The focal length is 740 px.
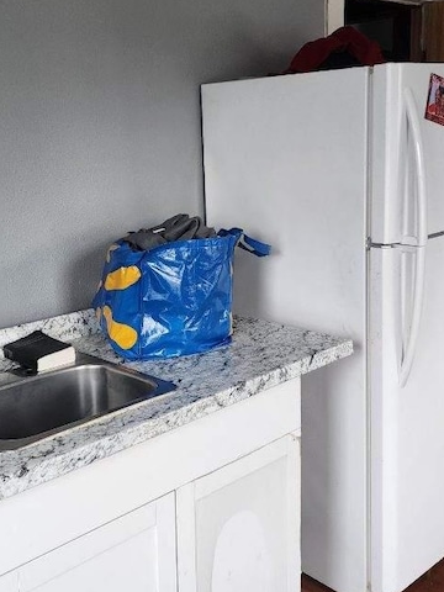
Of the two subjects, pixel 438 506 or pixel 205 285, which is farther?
pixel 438 506

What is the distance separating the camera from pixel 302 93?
2.08m

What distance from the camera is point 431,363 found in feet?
7.27

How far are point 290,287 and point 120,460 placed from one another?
93cm

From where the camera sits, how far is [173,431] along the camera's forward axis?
1.60 meters

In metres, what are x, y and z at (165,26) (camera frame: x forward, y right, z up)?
(2.28, -0.18, 0.86)

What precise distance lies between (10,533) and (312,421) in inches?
45.9

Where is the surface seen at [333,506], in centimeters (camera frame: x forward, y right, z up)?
(229, 33, -63)

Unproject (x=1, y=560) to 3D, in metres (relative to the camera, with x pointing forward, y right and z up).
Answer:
(1.33, -0.40, -0.47)

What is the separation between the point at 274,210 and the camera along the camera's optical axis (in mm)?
2249

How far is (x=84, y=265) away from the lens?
2171mm

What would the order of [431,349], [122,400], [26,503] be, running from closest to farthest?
[26,503], [122,400], [431,349]

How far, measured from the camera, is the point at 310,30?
2.78 metres

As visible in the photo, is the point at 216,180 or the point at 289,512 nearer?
the point at 289,512

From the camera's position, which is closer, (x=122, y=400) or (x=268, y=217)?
(x=122, y=400)

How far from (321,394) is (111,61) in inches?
46.5

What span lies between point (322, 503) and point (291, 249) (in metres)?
0.79

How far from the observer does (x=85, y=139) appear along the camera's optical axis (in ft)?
6.93

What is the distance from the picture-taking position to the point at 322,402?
2.25m

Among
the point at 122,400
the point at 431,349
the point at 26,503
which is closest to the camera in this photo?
the point at 26,503

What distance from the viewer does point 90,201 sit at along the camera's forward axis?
2.16 m

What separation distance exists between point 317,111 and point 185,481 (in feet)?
3.50

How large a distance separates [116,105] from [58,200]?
35 cm
